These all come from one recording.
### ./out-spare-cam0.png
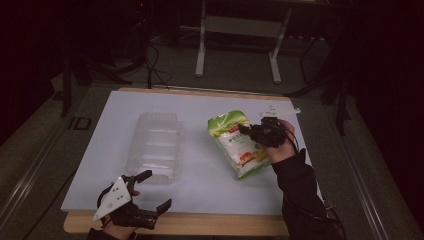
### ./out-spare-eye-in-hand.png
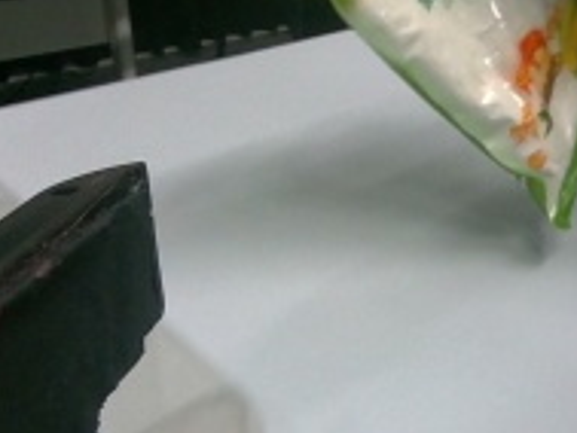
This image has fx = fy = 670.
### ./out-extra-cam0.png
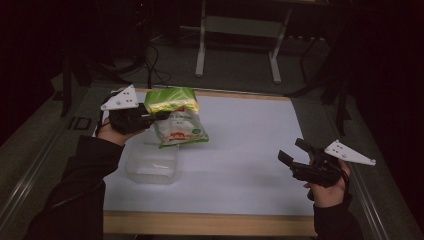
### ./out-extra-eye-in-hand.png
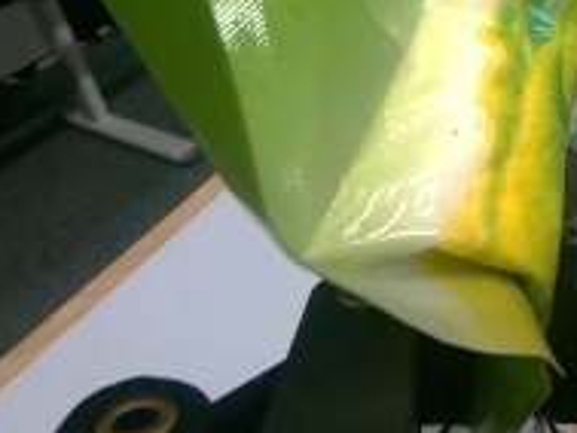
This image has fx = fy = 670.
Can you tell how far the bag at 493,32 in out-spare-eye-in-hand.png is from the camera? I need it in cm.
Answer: 31.5
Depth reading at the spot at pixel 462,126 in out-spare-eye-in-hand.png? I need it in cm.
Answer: 31.7
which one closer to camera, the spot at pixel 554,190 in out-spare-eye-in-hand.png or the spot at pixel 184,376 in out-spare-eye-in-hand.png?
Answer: spot at pixel 184,376 in out-spare-eye-in-hand.png
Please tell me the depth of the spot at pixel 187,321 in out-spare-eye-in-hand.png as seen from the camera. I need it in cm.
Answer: 32.2
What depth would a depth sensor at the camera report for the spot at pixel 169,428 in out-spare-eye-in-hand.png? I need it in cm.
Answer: 14.8
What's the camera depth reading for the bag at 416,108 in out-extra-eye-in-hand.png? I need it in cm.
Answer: 7.5
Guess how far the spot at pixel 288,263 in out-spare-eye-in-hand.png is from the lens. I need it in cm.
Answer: 35.8
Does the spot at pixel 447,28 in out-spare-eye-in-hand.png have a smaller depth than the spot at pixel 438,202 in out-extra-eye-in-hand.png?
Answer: No.
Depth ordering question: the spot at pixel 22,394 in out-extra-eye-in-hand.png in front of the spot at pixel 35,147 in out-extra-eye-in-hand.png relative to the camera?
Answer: Yes.
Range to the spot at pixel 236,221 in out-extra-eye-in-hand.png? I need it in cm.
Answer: 51.8
